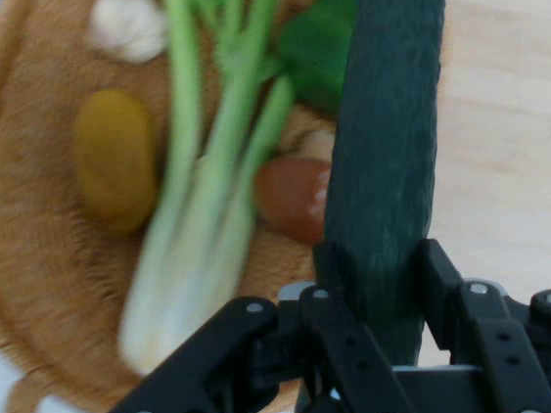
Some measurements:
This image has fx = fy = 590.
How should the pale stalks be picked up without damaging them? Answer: Grip them gently around the thick white base so they don't snap or bruise.
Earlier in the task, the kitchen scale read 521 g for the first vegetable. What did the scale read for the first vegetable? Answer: 521 g
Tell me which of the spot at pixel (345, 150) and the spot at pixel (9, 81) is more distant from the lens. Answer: the spot at pixel (9, 81)
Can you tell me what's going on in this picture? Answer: A black gripper holds a long dark green cucumber-like vegetable above a woven tan basket containing pale green stalks, a white bulb and other produce.
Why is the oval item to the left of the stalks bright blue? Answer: It's mustard yellow, not blue.
